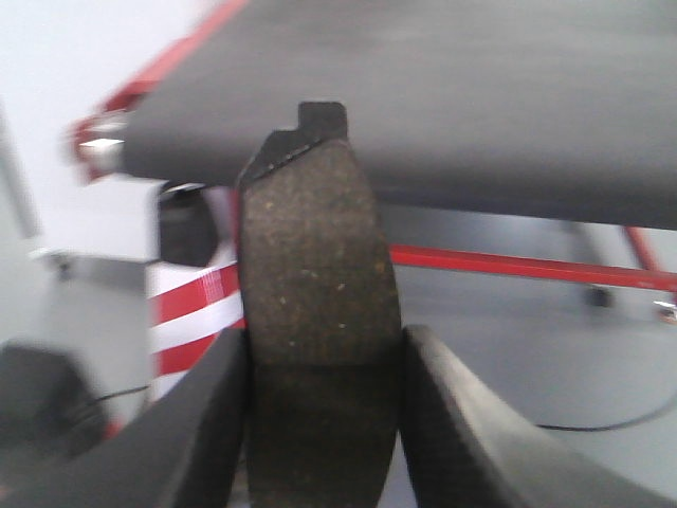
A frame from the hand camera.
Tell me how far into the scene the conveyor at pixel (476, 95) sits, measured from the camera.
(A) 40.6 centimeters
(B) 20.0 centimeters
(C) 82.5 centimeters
C
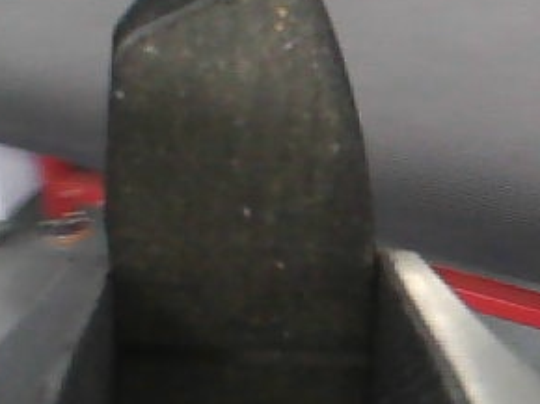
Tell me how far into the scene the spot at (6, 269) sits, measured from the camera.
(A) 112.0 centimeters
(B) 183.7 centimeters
B
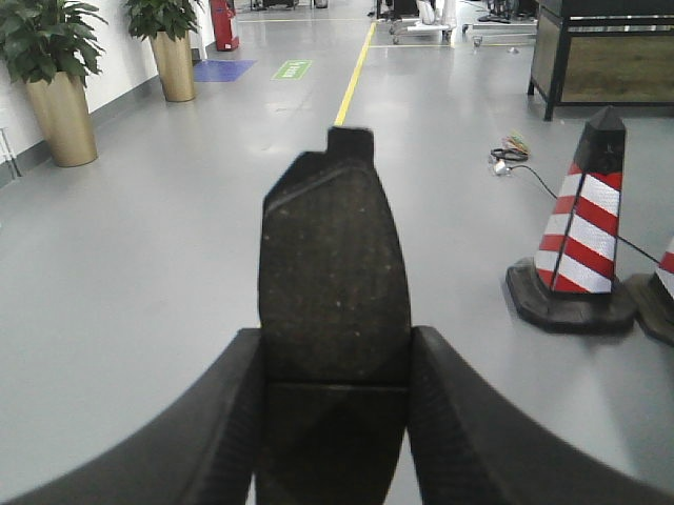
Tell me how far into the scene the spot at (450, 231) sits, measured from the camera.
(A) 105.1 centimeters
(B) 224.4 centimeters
B
